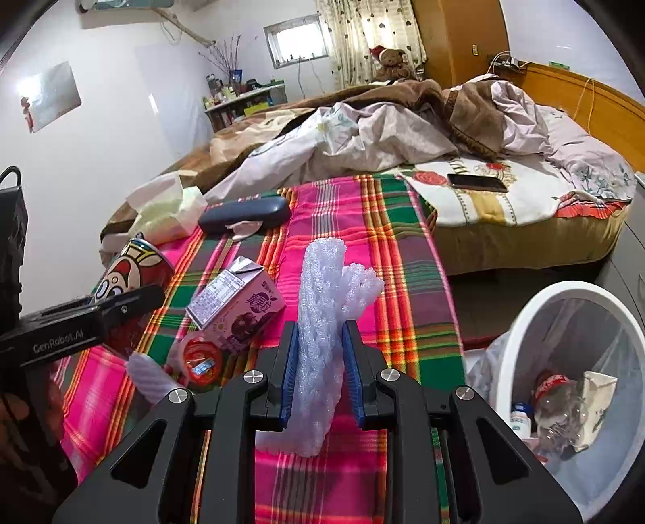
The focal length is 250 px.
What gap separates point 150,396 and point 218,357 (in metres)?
0.074

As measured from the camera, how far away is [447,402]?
0.063 metres

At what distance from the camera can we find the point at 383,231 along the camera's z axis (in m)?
0.268

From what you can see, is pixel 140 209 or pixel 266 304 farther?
pixel 140 209

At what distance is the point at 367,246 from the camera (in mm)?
256

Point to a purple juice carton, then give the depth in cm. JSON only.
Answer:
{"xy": [238, 306], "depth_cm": 18.3}

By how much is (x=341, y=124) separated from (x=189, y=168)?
1.742ft

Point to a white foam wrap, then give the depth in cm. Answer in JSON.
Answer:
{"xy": [323, 323], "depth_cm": 10.5}

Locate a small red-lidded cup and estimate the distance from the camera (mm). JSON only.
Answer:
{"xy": [200, 359], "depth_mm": 180}

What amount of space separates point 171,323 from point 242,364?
115mm

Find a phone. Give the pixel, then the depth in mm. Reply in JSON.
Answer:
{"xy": [478, 182], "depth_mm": 496}

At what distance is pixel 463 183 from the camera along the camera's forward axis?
19.78 inches

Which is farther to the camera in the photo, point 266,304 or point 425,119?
point 425,119

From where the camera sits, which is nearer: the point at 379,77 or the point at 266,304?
the point at 266,304

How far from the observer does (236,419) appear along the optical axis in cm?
5.7

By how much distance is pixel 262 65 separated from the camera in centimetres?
184.5

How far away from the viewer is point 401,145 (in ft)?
1.950

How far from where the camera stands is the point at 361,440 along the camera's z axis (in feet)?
0.426

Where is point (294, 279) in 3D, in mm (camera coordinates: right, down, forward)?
(-21, 11, 245)

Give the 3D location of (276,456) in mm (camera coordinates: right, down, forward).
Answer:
(-27, 127, 131)

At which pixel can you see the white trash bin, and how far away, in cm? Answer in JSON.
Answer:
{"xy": [524, 323], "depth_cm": 14.3}

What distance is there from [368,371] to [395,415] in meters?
0.021
